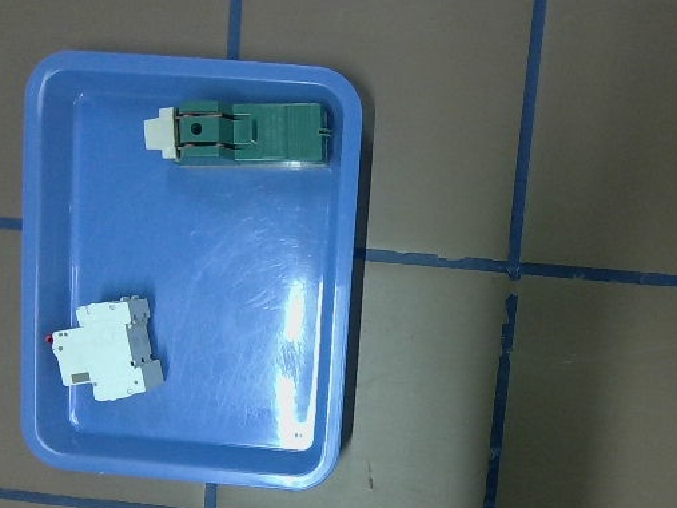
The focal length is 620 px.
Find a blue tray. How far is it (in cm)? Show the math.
Location: (238, 253)
Opposite edges: (169, 477), (197, 59)
Size in pixels = √((197 - 169)² + (477 - 59)²) = 419 px
Actual size ≈ 33.5 cm
Depth = focal length · actual size / size in pixels = 620 · 33.5 / 419 = 49.6 cm
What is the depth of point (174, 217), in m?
0.512
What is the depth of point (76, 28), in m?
0.499
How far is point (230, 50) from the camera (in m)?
0.497
